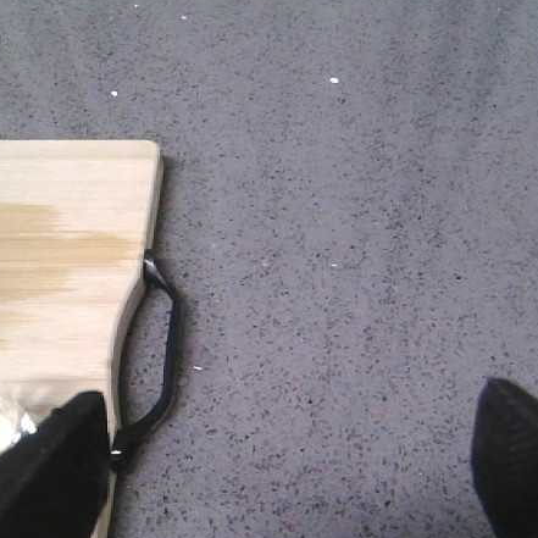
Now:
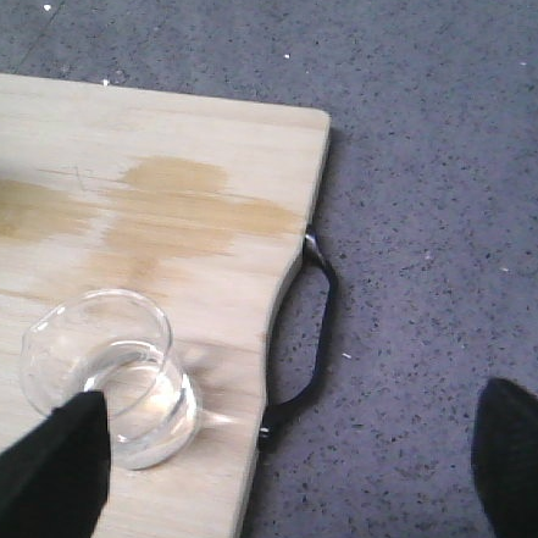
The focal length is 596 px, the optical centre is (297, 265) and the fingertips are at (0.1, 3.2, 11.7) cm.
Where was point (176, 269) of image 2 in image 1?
[13, 312]
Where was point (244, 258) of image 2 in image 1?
[83, 290]
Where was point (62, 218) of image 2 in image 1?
out of view
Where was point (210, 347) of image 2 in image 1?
[54, 382]
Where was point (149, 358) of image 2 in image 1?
out of view
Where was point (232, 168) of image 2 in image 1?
[64, 206]
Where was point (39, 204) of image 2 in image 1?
out of view
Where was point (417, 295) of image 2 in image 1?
[258, 301]
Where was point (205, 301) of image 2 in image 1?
[46, 339]
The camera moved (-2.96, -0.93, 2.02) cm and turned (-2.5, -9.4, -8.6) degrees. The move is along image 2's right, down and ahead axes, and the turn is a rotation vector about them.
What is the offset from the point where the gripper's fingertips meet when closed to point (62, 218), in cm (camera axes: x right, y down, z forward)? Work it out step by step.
Match in image 1: out of view, so can't triangulate
Estimated depth: about 30.2 cm
Right of the camera = (x - centre x) * depth / focal length = (62 - 297) * 30.2 / 596 = -11.9 cm
Down from the camera = (y - centre y) * depth / focal length = (218 - 265) * 30.2 / 596 = -2.4 cm
Offset = (right, down, depth) - fingertips = (-11.9, -2.4, 30.2) - (0.1, 3.2, 11.7) = (-12.0, -5.6, 18.5) cm
Would the fingertips close on that exact spot? no
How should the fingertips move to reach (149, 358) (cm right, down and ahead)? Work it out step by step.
Match in image 1: out of view, so can't triangulate
Estimated depth: about 25.0 cm
Right of the camera = (x - centre x) * depth / focal length = (149 - 297) * 25.0 / 596 = -6.2 cm
Down from the camera = (y - centre y) * depth / focal length = (358 - 265) * 25.0 / 596 = 3.9 cm
Offset = (right, down, depth) - fingertips = (-6.2, 3.9, 25.0) - (0.1, 3.2, 11.7) = (-6.3, 0.7, 13.3) cm
Would the fingertips close on that exact spot? no
